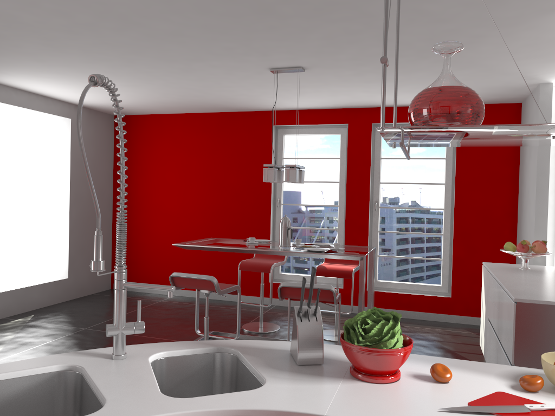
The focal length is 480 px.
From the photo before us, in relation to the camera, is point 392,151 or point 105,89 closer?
point 105,89

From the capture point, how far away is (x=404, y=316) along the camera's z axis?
5906mm

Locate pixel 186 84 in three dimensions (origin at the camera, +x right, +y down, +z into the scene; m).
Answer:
(-0.96, -1.30, 5.06)

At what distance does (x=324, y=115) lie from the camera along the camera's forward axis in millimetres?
6196

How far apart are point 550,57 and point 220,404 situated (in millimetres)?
3821

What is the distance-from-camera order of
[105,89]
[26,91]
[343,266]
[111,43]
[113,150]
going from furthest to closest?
[113,150] → [26,91] → [343,266] → [111,43] → [105,89]

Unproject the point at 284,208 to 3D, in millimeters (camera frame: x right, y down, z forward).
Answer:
(92, 11, 6507)

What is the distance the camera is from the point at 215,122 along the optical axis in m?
6.66

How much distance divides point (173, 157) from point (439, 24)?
453 centimetres

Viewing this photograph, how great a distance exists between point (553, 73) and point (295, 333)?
12.8 ft

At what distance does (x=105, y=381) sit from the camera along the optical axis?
1.41 meters

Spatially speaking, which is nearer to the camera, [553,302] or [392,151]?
[553,302]

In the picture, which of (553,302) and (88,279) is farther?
(88,279)

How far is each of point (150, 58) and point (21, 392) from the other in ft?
10.6

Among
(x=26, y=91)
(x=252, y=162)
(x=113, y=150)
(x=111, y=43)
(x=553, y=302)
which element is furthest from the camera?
(x=113, y=150)

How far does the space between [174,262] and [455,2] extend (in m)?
5.19

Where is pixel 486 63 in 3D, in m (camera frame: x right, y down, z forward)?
(1.74, -1.20, 4.00)

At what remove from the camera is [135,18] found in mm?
3185

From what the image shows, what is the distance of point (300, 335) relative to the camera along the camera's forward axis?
160 cm

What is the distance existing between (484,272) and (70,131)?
206 inches

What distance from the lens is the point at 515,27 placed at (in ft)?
10.4

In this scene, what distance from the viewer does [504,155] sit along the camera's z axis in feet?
18.2

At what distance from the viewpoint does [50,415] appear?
153cm
